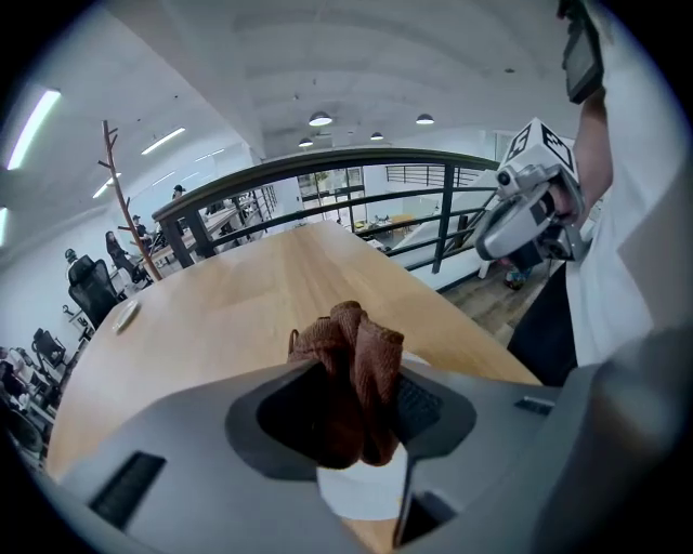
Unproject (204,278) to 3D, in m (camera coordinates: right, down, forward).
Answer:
(-0.420, 0.003, 0.391)

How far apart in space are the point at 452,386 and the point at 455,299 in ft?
4.680

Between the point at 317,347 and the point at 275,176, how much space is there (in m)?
0.658

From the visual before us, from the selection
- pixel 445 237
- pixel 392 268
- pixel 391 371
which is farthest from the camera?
pixel 445 237

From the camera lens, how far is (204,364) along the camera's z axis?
176 millimetres

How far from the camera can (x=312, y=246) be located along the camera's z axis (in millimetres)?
439

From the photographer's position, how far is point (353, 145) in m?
4.729

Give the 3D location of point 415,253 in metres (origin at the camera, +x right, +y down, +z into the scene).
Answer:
(0.516, -0.179, 1.171)

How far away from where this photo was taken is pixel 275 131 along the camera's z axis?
369.7 cm

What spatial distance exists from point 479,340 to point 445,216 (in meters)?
0.998

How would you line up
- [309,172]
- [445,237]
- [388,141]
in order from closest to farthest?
[309,172], [445,237], [388,141]

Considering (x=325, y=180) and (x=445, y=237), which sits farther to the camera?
(x=325, y=180)

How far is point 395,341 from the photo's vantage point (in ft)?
0.264

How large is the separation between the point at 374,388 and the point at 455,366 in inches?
4.68

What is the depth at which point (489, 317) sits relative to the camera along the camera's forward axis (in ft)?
3.277

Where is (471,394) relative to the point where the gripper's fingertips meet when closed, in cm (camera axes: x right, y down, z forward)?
(4.4, -0.4, -6.0)

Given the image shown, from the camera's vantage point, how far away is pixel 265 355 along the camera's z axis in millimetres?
186

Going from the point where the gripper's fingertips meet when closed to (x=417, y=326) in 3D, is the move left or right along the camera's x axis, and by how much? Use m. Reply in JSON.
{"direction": "right", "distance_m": 0.082}

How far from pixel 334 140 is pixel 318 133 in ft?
1.827

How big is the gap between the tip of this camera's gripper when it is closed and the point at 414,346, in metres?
0.097

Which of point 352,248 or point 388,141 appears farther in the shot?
point 388,141

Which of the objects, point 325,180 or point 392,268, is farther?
point 325,180

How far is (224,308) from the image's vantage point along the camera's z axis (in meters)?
0.270

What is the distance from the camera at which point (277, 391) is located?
0.208 feet

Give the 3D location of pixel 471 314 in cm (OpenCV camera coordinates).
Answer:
(95.6, 28.4, 105.9)

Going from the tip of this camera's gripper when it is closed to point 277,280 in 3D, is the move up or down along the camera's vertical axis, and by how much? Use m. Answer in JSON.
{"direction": "up", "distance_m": 0.046}

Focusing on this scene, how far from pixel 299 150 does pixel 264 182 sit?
19.101 feet
